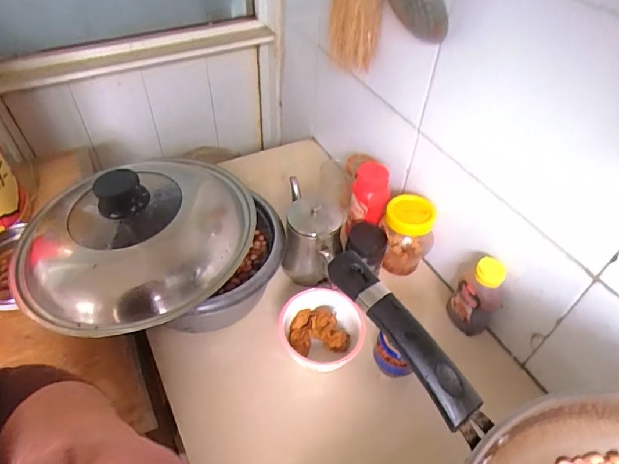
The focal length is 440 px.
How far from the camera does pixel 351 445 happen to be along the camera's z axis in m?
0.594

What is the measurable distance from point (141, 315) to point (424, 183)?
48.3 centimetres

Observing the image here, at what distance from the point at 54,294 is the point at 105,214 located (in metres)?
0.134

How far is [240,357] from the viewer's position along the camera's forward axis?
65.4 cm

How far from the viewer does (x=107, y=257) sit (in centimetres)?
59.3

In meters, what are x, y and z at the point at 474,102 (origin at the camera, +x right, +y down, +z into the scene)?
(0.262, -0.205, 0.693)

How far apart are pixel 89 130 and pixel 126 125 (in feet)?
0.399

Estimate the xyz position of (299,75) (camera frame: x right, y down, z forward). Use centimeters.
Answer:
(-2.3, -34.7, 96.9)

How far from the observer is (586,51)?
2.246 feet

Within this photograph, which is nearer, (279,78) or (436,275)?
(436,275)

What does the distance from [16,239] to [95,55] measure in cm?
42.3

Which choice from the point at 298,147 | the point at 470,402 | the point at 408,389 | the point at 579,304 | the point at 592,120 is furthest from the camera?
the point at 298,147

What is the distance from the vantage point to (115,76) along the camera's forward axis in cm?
97.9

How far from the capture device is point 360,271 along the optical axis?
40.6cm

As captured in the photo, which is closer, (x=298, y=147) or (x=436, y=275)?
(x=436, y=275)

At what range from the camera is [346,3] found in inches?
24.08

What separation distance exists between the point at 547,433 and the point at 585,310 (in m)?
0.208

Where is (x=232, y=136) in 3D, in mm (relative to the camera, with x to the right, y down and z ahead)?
(-221, -276, 1254)

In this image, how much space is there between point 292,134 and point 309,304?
607mm

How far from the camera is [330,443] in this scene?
0.593 meters

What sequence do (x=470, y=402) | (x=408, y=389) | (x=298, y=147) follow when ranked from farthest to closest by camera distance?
(x=298, y=147) > (x=408, y=389) > (x=470, y=402)

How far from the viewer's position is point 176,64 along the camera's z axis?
1.003 meters

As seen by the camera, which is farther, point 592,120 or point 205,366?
point 592,120
